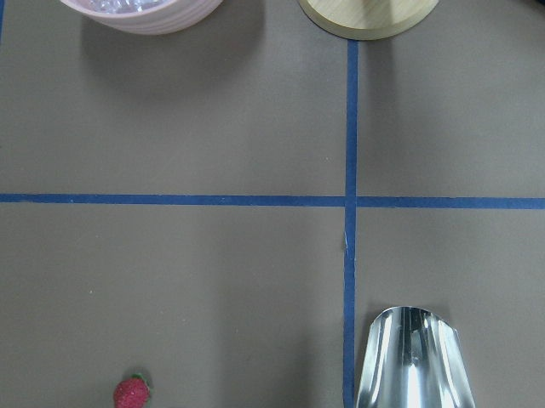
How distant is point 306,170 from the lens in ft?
1.23

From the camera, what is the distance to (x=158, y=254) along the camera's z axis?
0.39m

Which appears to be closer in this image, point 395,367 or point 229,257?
point 395,367

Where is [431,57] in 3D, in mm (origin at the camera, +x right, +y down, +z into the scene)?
(147, -136, 367)

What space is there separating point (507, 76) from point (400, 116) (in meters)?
0.10

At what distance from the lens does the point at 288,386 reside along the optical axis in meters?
0.36

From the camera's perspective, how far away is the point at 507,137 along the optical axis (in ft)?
1.15

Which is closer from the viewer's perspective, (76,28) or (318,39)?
(318,39)

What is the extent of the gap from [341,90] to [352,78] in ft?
0.05

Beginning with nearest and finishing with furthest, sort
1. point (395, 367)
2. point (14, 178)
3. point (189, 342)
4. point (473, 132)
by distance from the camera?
point (395, 367) < point (473, 132) < point (189, 342) < point (14, 178)

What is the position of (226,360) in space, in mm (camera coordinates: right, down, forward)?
(-44, 149, 371)

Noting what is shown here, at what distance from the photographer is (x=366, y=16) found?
0.37 m

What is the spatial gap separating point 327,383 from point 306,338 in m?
0.04

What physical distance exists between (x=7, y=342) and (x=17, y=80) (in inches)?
11.21

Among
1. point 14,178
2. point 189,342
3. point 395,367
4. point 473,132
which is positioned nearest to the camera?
point 395,367

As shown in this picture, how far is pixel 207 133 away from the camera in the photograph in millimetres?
395

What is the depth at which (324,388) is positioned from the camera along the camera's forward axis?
13.99 inches

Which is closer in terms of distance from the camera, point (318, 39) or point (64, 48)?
point (318, 39)

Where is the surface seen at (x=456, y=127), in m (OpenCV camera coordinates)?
(0.166, -0.069, 0.358)

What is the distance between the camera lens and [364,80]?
0.38 meters

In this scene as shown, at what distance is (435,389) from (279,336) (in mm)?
138

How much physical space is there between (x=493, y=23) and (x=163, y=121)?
0.33 m

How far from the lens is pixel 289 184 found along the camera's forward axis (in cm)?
37.7
